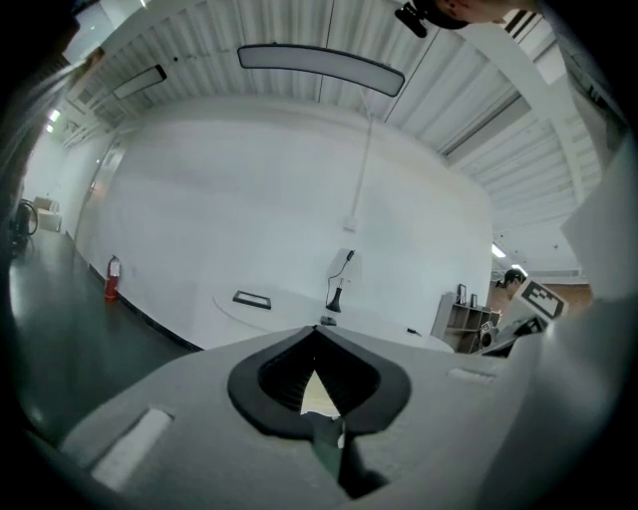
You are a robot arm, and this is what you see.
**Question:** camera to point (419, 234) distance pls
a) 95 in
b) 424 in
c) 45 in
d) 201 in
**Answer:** c

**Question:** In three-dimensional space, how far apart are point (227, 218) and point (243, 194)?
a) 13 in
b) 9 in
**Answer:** b

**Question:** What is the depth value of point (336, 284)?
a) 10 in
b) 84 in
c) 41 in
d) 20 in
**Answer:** c

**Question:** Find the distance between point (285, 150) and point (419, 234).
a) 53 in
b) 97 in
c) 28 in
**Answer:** a

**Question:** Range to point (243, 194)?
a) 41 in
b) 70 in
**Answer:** a

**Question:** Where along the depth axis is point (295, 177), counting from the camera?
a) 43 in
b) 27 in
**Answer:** a

